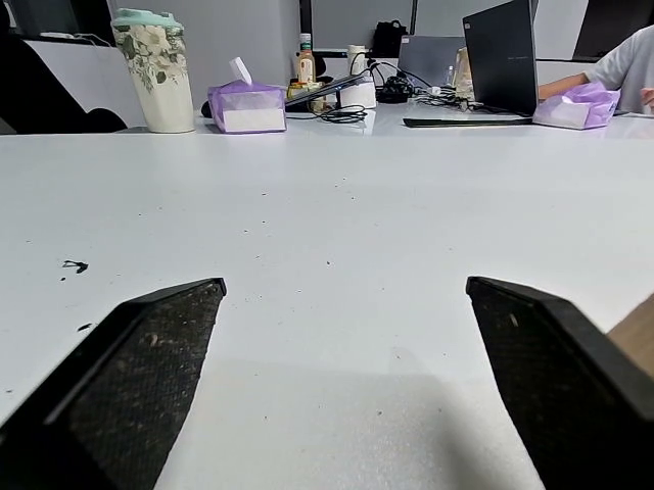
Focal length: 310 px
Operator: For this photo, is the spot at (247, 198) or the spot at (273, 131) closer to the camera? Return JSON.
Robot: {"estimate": "spot at (247, 198)"}
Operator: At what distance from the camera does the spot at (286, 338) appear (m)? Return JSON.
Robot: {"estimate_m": 0.125}
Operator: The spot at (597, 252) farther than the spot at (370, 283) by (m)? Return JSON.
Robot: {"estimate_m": 0.031}
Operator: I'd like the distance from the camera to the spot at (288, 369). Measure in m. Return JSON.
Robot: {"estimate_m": 0.113}
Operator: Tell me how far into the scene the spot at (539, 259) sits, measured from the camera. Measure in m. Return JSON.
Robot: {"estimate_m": 0.181}
